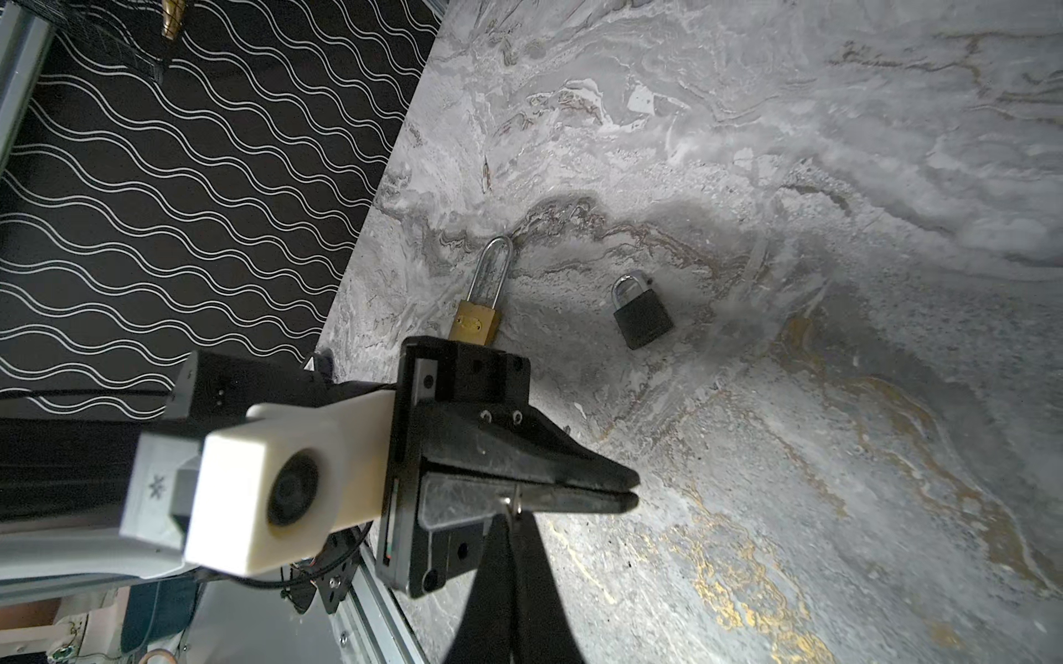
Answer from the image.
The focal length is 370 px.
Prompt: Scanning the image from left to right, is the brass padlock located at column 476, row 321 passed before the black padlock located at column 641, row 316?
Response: yes

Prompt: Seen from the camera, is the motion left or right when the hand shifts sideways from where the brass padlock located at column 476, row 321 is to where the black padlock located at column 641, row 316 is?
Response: right

